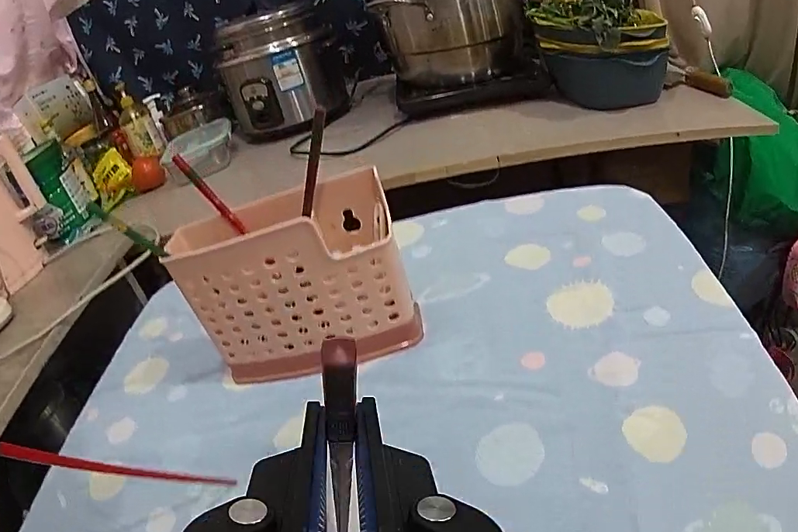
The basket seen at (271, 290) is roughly 7.1 inches across.
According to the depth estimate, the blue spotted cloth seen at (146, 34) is 42.0 inches from the camera.
